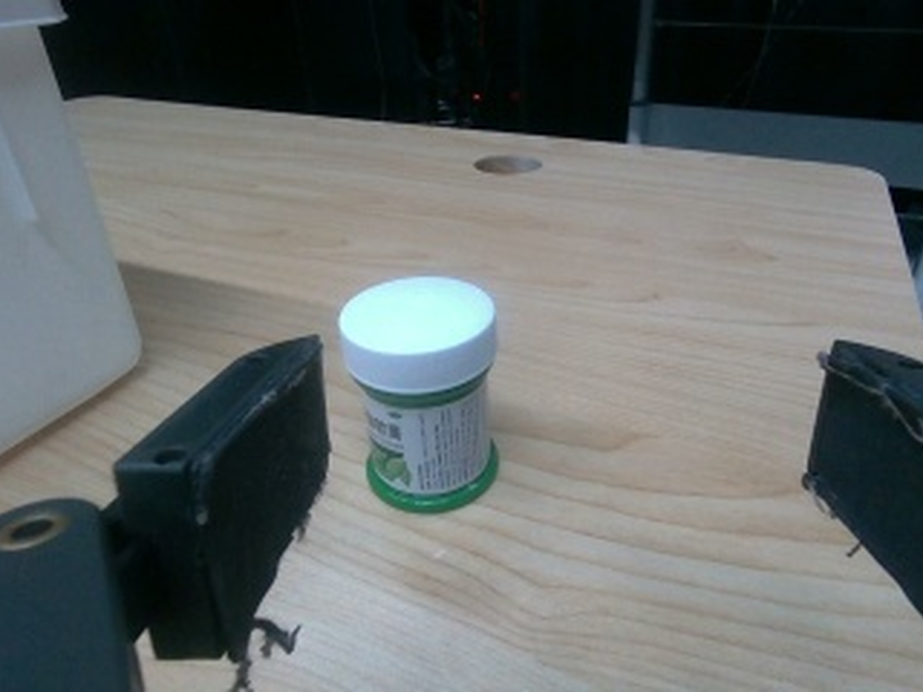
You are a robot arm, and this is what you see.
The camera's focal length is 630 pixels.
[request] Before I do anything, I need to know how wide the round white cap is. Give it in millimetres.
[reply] 38 millimeters
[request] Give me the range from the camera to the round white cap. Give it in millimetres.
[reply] 157 millimeters
